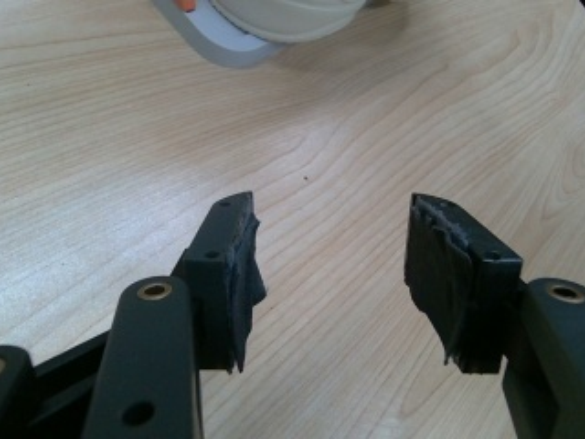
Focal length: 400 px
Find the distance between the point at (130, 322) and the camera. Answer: approx. 6 cm
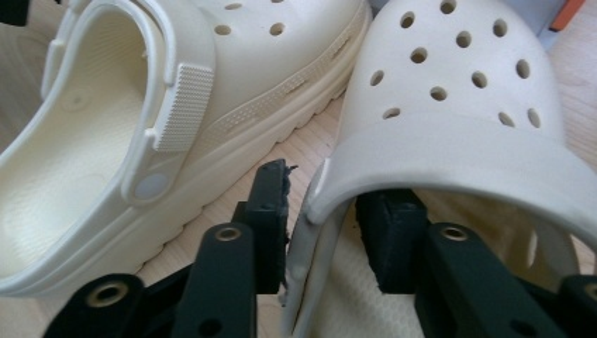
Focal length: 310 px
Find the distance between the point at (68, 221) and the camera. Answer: approx. 16 cm
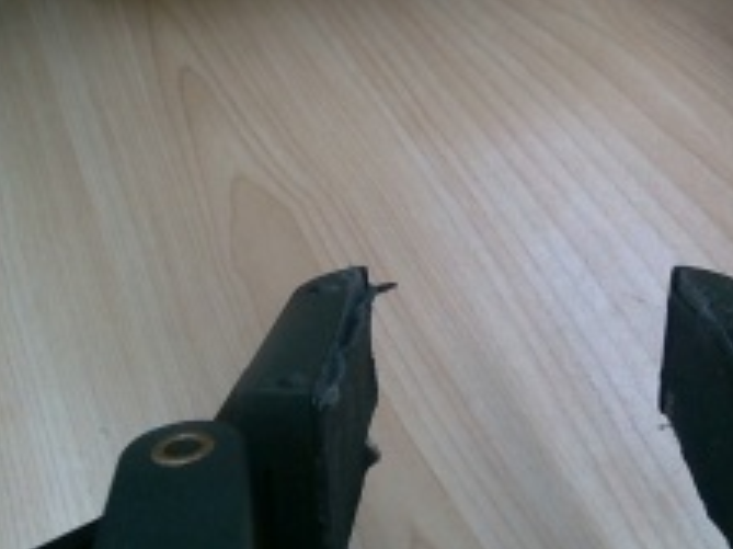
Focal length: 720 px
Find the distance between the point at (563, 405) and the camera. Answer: approx. 17 cm
